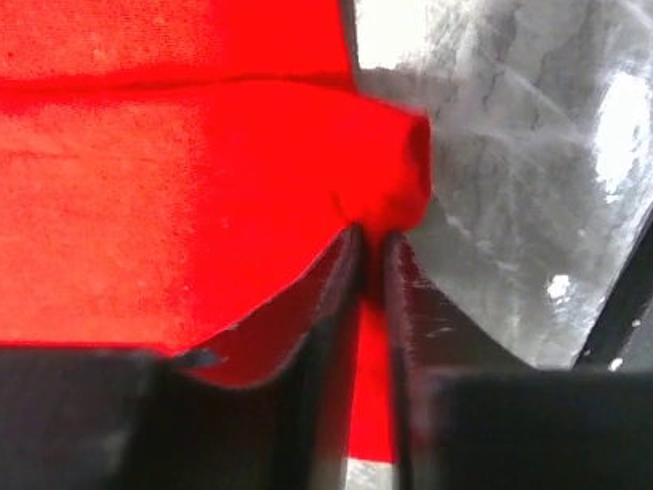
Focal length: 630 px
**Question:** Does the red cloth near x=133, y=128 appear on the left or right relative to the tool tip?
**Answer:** left

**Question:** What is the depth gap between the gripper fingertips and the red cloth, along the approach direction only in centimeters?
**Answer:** about 2.3 cm

